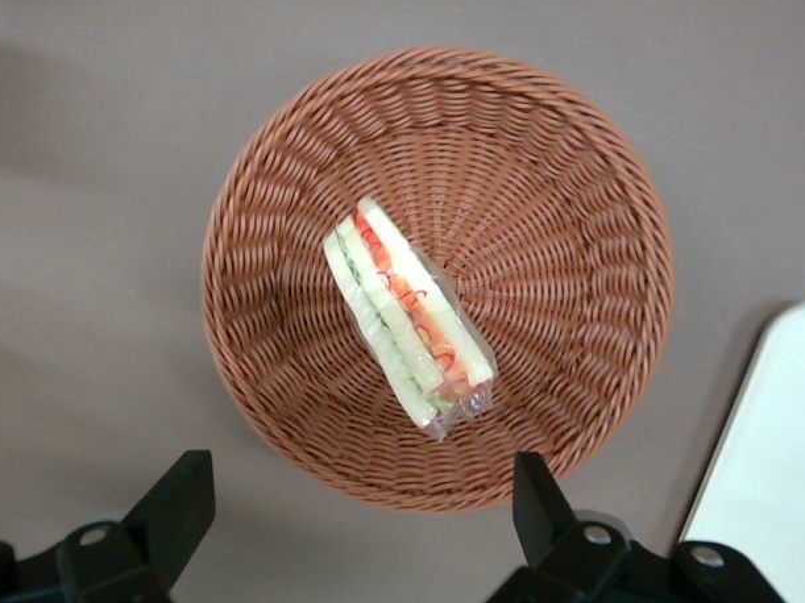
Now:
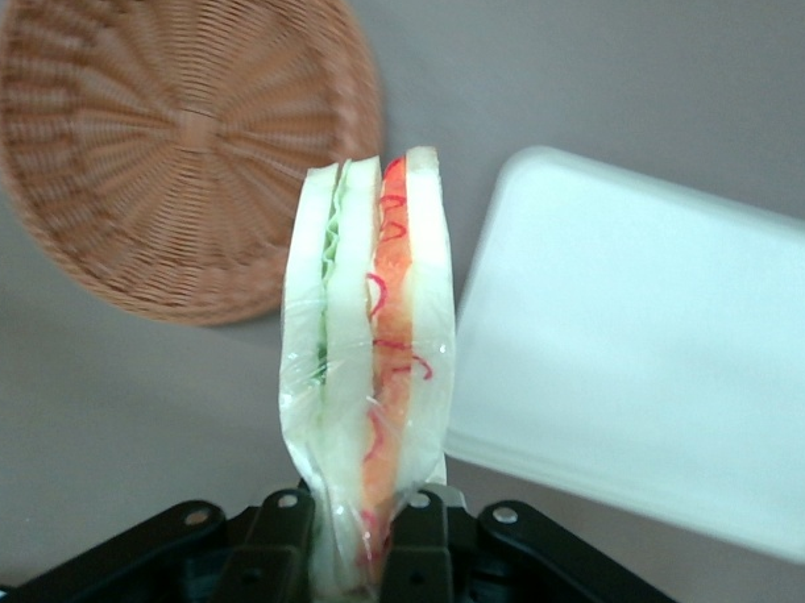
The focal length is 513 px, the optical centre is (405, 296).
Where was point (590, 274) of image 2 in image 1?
out of view
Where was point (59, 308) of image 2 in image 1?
[244, 474]
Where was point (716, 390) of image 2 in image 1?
out of view
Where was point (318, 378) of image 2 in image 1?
out of view
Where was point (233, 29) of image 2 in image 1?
[477, 177]
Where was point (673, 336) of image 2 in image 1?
out of view
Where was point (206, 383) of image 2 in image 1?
[411, 552]
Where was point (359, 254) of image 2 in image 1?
out of view
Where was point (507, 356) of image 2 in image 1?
[755, 517]
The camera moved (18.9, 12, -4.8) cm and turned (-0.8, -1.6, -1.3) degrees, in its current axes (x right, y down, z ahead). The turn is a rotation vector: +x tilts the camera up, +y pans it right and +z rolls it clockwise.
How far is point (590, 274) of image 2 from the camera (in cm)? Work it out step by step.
Match in image 1: out of view, so can't triangulate
Depth ≈ 41.8 cm
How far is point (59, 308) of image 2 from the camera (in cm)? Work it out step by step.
Match in image 1: (244, 474)
Lens distortion: small
Corrected for the turn = (244, 474) rotated by (0.8, 1.6, 1.3) degrees = (256, 461)
Disparity in x = 256 − 59 = 197 px
Pixels from centre = 256 − 405 = -149 px
Depth = (focal length × move right − pixels from centre × move ahead) / disparity = (513 × 18.9 − (-149) × (-4.8)) / 197 = (9695.7 − 715.2) / 197 = 8980.5 / 197 = 45.6 cm
